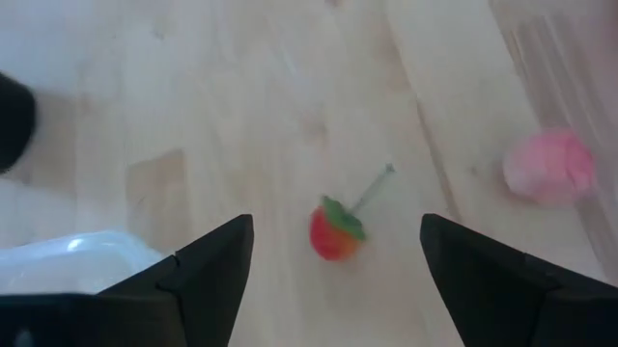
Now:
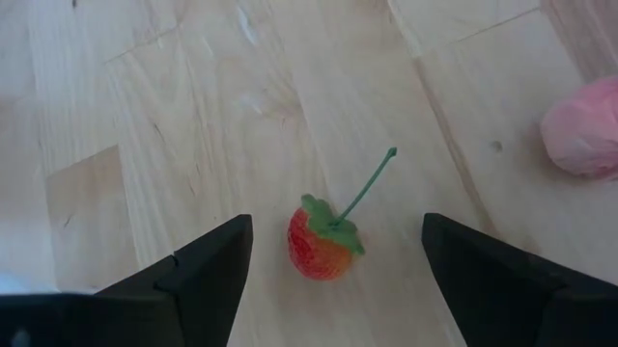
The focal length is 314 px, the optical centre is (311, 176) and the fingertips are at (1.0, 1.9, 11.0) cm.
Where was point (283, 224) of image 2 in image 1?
[307, 216]
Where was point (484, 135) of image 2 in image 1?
[464, 162]
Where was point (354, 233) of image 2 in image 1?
[359, 226]
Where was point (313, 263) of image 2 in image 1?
[327, 247]
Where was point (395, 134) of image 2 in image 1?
[397, 156]
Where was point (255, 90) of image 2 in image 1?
[293, 113]
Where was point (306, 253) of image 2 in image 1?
[322, 239]
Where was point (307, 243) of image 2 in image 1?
[323, 232]
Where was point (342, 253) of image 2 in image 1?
[350, 240]
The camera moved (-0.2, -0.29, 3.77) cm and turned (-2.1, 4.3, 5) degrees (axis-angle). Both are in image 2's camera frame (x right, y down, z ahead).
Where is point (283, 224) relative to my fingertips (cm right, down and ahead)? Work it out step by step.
Same point in image 1: (307, 216)
Lens distortion: small
Without the rotation = (307, 216) rotated by (2.1, -4.3, -5) degrees = (286, 206)
Shift in y = 206 − 224 = -18 px
Pixels from centre = 206 − 176 = 30 px
Depth = (focal length × move down − pixels from centre × move ahead) / shift = (314 × (-0.29) − 30 × 3.77) / (-18) = (-91.06 − 113.1) / (-18) = -204.16 / (-18) = 11.3 cm
Right of the camera = (x − centre x) × depth / focal length = (283 − 311) × 11.3 / 314 = -1.0 cm
Down from the camera = (y − centre y) × depth / focal length = (224 − 176) × 11.3 / 314 = 1.7 cm
From the fingertips = (right, down, depth) − fingertips = (-1.0, 1.7, 11.3) − (1.0, 1.9, 11.0) = (-2.0, -0.2, 0.3) cm
Between the fingers? maybe
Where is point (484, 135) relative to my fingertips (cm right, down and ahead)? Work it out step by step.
Same point in image 1: (464, 162)
Lens distortion: small
Without the rotation = (464, 162) rotated by (2.1, -4.3, -5) degrees = (434, 139)
Shift in x = 434 − 484 = -50 px
Pixels from centre = 434 − 311 = 123 px
Depth = (focal length × move right − pixels from centre × move ahead) / shift = (314 × (-0.2) − 123 × 3.77) / (-50) = (-62.8 − 463.71) / (-50) = -526.51 / (-50) = 10.5 cm
Right of the camera = (x − centre x) × depth / focal length = (484 − 311) × 10.5 / 314 = 5.8 cm
Down from the camera = (y − centre y) × depth / focal length = (135 − 176) × 10.5 / 314 = -1.4 cm
From the fingertips = (right, down, depth) − fingertips = (5.8, -1.4, 10.5) − (1.0, 1.9, 11.0) = (4.8, -3.3, -0.5) cm
Between the fingers? no
